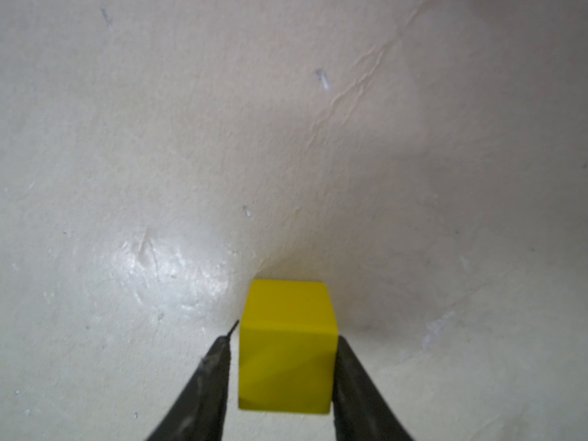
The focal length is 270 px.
Input: teleop here, will the yellow cube fit between the pads at 1 centimeter open? Reply YES or NO.
Output: NO
